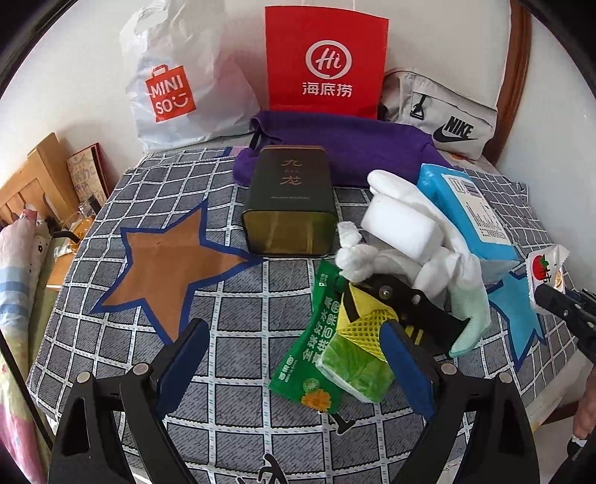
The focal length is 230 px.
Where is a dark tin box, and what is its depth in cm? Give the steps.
Position in the image: (290, 205)
Edges: (246, 200), (335, 202)
Size in the image = sqrt((335 - 246)^2 + (202 - 200)^2) = 89 px
Real size ≈ 7.5 cm
Distance = focal length * real size / size in the image = 230 * 7.5 / 89 = 19.4 cm
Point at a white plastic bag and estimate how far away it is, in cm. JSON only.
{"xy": [178, 82], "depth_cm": 24.6}
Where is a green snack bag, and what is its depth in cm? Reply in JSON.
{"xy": [313, 346], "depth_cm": 16.9}
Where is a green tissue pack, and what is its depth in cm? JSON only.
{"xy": [354, 368], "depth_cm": 13.8}
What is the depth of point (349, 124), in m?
0.396
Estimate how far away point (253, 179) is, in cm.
20.7
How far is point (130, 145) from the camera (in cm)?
48.7
